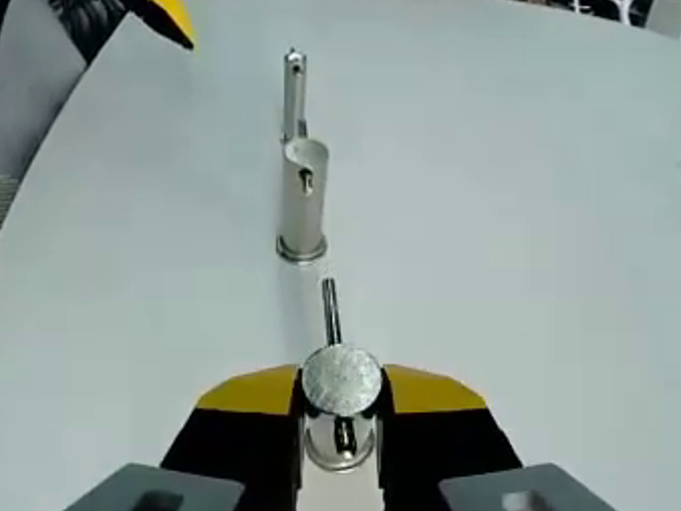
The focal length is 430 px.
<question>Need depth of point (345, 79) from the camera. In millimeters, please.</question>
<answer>About 342 millimeters.</answer>
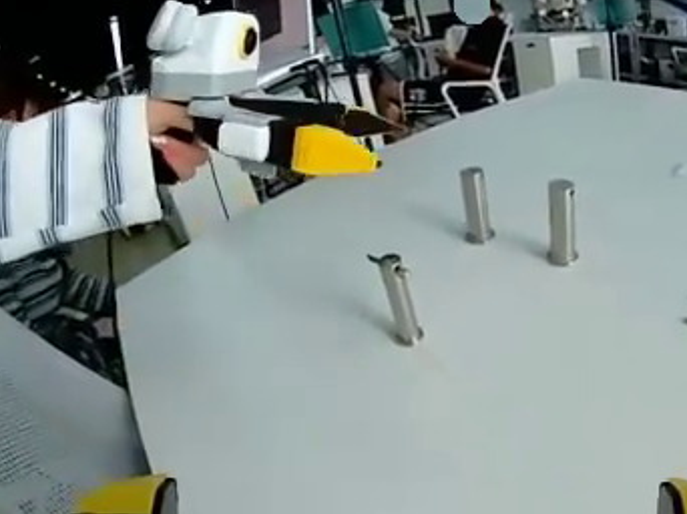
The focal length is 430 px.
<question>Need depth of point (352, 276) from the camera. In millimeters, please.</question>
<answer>About 367 millimeters.</answer>
